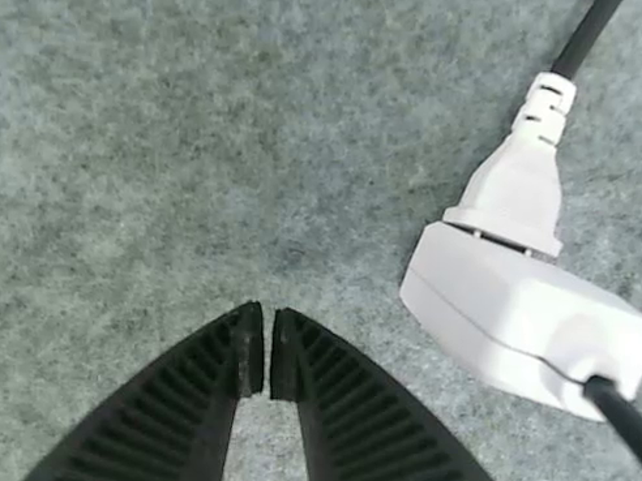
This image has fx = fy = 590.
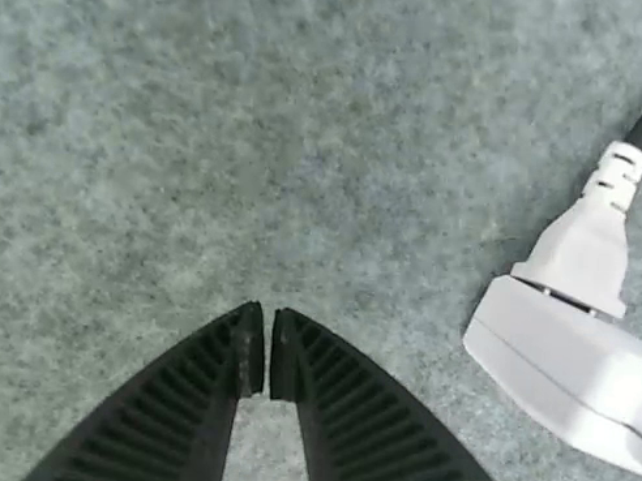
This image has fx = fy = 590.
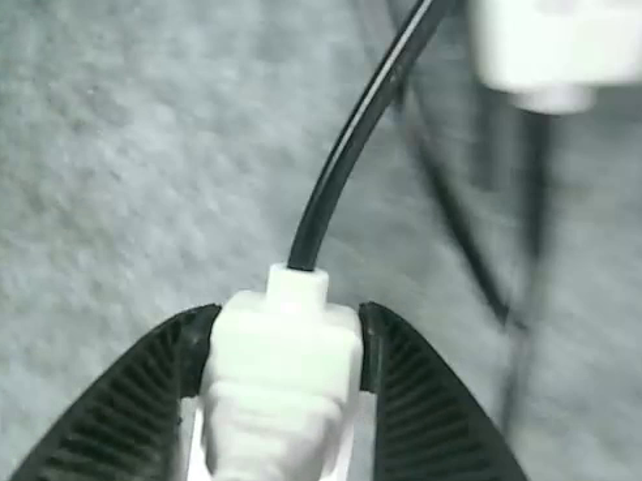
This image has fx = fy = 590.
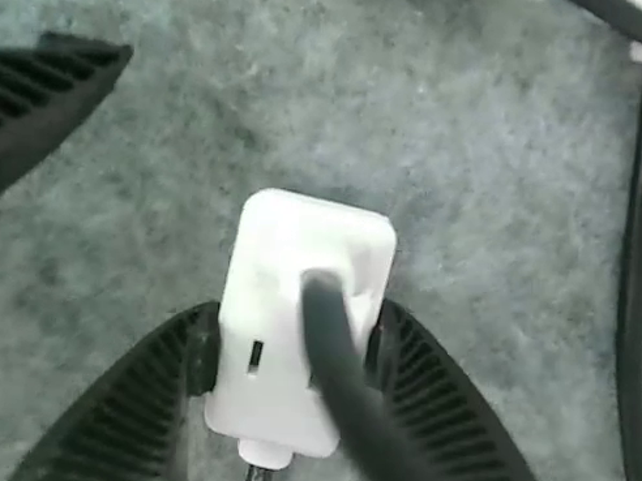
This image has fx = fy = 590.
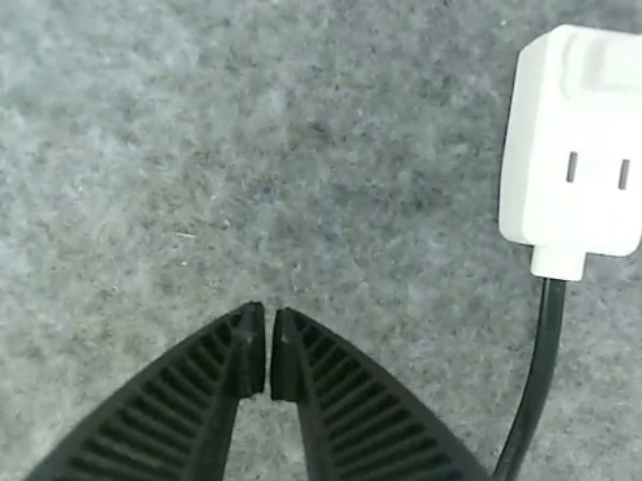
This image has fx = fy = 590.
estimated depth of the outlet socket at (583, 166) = 5.2 inches
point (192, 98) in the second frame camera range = 5.1 inches
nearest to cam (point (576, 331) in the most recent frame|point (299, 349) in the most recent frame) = Point (299, 349) in the most recent frame
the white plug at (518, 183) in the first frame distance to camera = 5.1 inches
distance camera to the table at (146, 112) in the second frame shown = 5.1 inches
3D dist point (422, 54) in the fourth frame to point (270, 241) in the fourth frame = 2.0 inches
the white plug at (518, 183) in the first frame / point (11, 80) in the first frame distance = 4.4 inches
